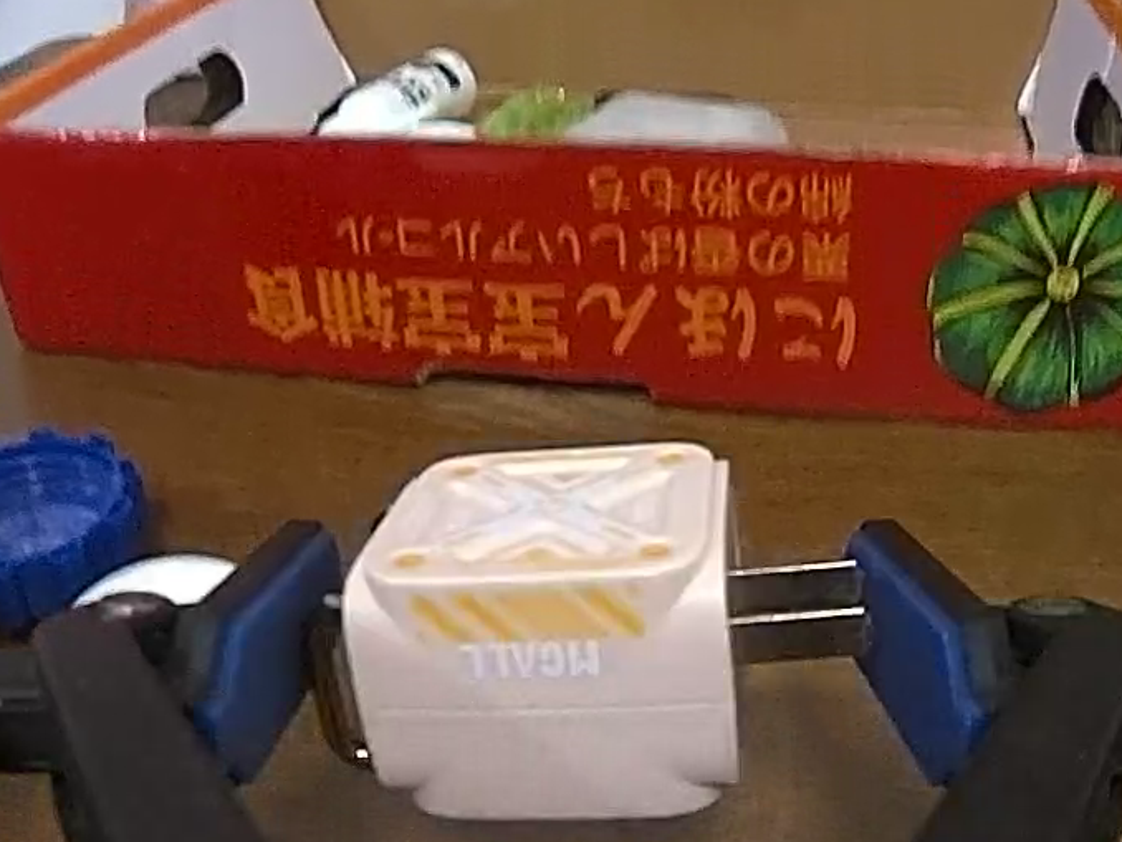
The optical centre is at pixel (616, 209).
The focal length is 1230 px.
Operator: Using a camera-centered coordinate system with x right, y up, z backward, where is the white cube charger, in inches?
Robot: (-0.2, -1.4, -4.6)
